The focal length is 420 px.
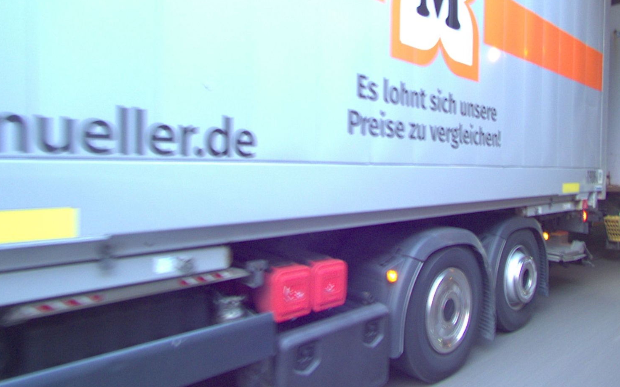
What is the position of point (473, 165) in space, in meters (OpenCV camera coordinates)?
(1.22, -0.20, 3.08)

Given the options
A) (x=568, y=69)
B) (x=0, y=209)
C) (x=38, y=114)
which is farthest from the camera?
(x=568, y=69)

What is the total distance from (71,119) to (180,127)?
36cm

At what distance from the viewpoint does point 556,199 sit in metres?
4.25

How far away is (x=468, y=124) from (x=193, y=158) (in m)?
2.14

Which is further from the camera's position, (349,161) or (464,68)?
(464,68)

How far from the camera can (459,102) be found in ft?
8.94

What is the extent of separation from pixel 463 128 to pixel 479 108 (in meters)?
0.24

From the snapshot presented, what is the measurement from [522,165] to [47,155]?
351 cm

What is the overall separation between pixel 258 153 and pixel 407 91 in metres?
1.05

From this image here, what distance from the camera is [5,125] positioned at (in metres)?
1.27

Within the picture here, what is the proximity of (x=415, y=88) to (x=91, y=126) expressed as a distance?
1.91 m

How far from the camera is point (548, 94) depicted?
12.8ft

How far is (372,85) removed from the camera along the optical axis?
2332mm

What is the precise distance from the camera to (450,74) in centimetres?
284

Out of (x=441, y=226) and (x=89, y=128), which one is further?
(x=441, y=226)

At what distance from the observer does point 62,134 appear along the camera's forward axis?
137cm

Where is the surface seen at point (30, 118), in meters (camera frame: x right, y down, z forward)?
(-0.86, -0.22, 1.29)

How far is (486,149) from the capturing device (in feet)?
10.5

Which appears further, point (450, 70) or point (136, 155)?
point (450, 70)

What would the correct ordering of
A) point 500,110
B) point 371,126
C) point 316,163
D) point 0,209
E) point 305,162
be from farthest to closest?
point 500,110
point 371,126
point 316,163
point 305,162
point 0,209

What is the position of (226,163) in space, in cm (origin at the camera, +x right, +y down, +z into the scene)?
(-34, -12, 171)

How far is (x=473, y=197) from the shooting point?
3.09m
